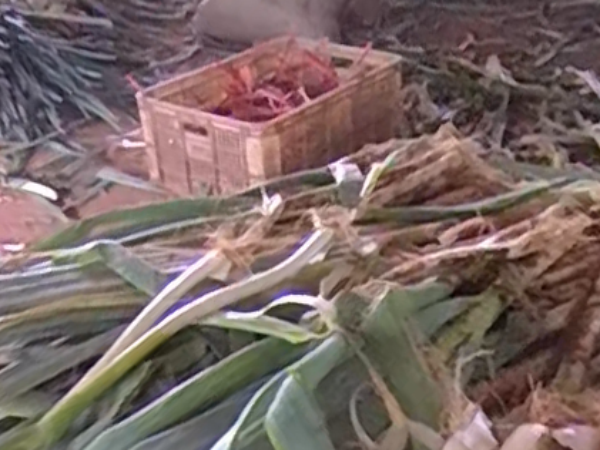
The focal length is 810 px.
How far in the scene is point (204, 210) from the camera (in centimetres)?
99.0

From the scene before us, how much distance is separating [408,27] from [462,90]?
26.53 inches

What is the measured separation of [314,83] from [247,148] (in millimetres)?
468

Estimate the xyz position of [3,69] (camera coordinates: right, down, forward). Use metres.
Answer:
(-0.724, -0.381, 1.983)

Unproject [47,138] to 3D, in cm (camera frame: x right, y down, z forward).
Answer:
(-63.9, -21.8, 205.7)

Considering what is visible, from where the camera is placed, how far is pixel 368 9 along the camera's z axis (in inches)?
110.63

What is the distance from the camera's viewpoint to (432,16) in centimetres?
282.0

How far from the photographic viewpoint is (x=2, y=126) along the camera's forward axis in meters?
2.075

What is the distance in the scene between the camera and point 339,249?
2.783 feet

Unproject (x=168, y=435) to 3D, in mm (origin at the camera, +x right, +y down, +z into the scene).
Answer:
(-95, 153, 590)

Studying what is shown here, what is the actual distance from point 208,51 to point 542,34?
3.598 ft

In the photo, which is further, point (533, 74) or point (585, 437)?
point (533, 74)

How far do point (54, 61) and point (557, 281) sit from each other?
1.507 m

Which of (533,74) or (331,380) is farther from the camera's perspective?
(533,74)

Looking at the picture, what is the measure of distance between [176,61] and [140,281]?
2.034 meters

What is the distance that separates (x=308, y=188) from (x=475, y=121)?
1.197 m

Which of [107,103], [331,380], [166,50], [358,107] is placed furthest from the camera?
[166,50]

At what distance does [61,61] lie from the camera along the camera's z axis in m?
2.073

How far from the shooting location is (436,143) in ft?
3.729

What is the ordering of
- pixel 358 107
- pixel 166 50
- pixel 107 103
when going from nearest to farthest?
pixel 358 107, pixel 107 103, pixel 166 50

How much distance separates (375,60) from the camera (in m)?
1.975

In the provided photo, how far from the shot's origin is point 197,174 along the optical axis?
69.33 inches

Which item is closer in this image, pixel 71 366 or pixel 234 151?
pixel 71 366
